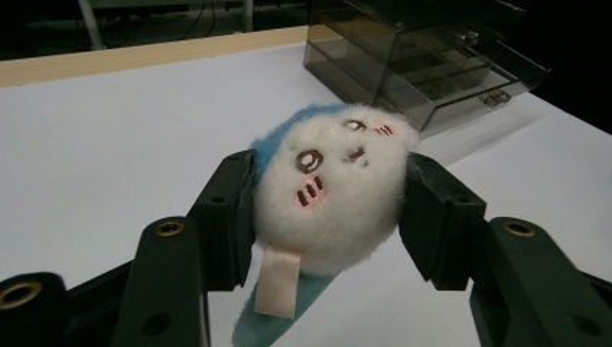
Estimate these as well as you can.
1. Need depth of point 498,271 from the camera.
I'd estimate 2.4 inches.
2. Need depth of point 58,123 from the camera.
I'd estimate 10.4 inches.
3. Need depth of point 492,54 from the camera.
I'd estimate 16.3 inches.
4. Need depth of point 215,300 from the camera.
I'd estimate 7.4 inches.
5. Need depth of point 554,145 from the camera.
I'd estimate 14.9 inches.
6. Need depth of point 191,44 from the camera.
I'd estimate 17.8 inches.
